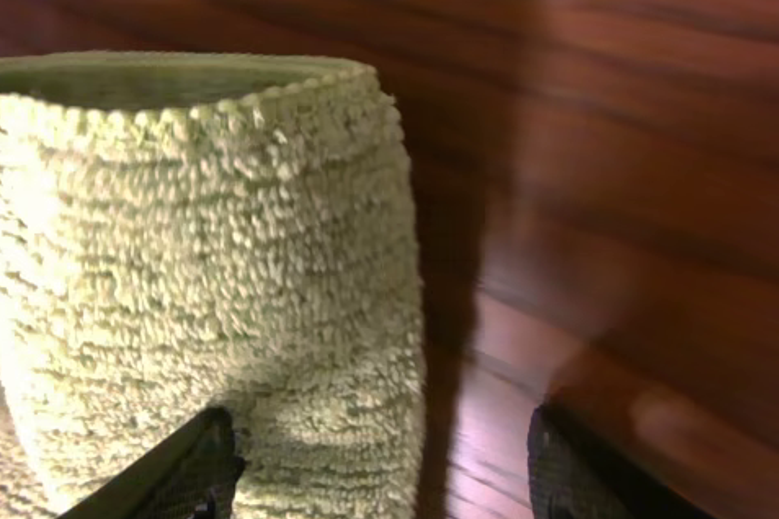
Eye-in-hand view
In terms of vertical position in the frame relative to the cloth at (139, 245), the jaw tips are further down.
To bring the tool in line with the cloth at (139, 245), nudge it left.
